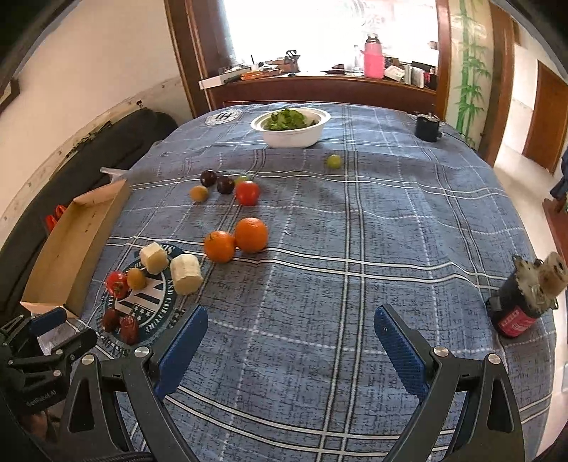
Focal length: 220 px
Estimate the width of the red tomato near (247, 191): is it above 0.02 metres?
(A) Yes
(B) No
(A)
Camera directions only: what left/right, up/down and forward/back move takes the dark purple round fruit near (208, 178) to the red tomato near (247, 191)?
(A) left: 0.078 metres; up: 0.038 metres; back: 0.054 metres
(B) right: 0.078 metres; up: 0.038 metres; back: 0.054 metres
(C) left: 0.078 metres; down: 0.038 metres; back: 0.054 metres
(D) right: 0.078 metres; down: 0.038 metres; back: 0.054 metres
(D)
